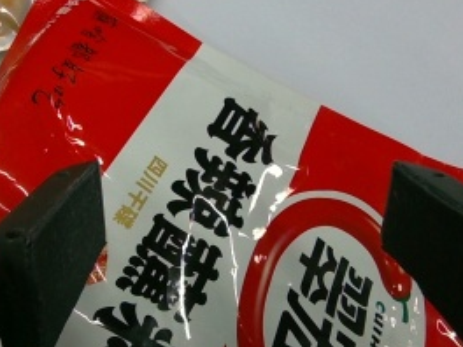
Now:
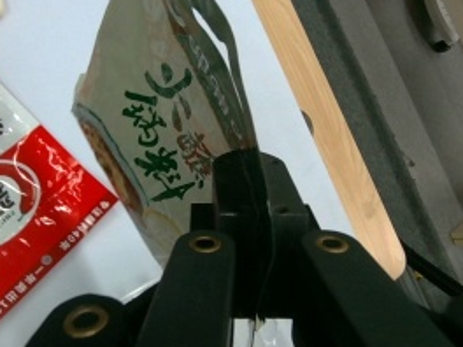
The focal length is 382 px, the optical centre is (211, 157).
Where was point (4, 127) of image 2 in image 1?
[267, 126]
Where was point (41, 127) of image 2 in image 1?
[324, 108]
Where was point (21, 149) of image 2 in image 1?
[317, 162]
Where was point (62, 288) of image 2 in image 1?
out of view
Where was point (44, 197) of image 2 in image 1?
hidden
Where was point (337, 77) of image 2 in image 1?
hidden
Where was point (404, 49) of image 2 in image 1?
out of view
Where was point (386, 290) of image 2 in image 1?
on the gripper
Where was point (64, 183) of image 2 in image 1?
hidden
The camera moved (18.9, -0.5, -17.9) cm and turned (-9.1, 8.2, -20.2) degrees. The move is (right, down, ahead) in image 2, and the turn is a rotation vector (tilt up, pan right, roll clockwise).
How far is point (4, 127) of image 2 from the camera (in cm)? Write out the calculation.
Match in image 1: (267, 126)
Lens distortion: small
With the camera's turn undone = (267, 126) rotated by (9.1, -8.2, 20.2) degrees = (232, 78)
Disparity in x = 232 - 4 = 228 px
Pixels from centre = 232 - 211 = 21 px
Depth = (focal length × move right - pixels from centre × move ahead) / disparity = (382 × 18.9 - 21 × (-17.9)) / 228 = (7219.8 - (-375.9)) / 228 = 7595.7 / 228 = 33.3 cm
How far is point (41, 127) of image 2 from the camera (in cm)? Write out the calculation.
Match in image 1: (324, 108)
Lens distortion: small
With the camera's turn undone = (324, 108) rotated by (9.1, -8.2, 20.2) degrees = (290, 81)
Disparity in x = 290 - 41 = 249 px
Pixels from centre = 290 - 211 = 79 px
Depth = (focal length × move right - pixels from centre × move ahead) / disparity = (382 × 18.9 - 79 × (-17.9)) / 249 = (7219.8 - (-1414.1)) / 249 = 8633.9 / 249 = 34.7 cm
